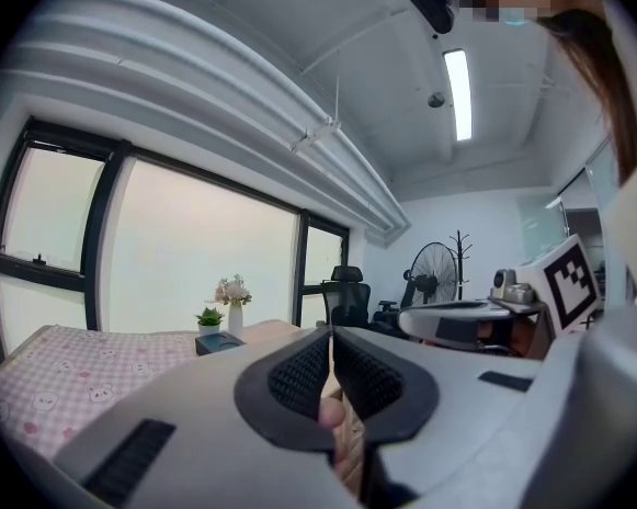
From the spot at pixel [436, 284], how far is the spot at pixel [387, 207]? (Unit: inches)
50 inches or so.
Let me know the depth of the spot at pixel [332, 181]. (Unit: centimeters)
Depth: 160 centimeters.
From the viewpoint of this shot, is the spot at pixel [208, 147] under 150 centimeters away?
yes
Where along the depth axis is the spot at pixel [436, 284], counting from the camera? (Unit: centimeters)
Maybe 133 centimeters.
